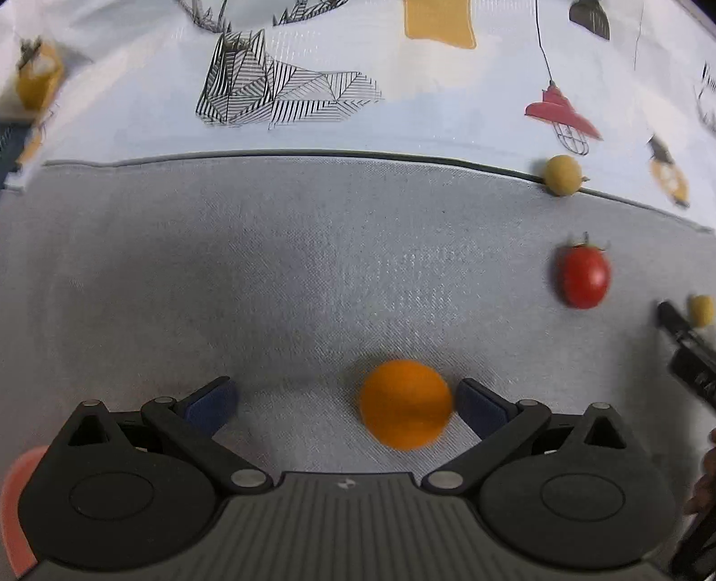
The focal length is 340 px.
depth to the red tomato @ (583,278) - 150 millimetres
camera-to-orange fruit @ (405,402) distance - 125 millimetres
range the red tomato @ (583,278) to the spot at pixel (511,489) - 141 millimetres
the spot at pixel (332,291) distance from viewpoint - 158 millimetres
